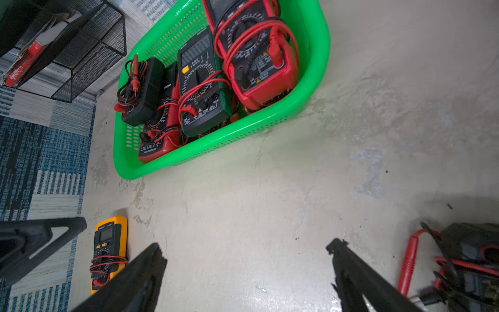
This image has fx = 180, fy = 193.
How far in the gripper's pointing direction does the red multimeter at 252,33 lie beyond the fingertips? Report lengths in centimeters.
approximately 15.8 centimeters
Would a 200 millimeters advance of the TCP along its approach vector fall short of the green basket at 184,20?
yes
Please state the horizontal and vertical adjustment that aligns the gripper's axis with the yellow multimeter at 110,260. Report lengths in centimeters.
left: 29.6 centimeters, down: 27.1 centimeters
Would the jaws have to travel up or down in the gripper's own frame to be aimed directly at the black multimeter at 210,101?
up
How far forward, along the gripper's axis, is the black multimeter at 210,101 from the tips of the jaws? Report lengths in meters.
approximately 0.184 meters
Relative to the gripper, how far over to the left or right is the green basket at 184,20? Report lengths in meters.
left: 0.117 meters
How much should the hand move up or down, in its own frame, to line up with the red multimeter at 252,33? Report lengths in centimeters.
up: 11.2 centimeters
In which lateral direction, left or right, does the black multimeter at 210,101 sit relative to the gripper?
left
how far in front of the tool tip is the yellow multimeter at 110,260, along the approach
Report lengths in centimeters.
approximately 17.7 centimeters
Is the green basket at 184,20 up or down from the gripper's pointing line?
up
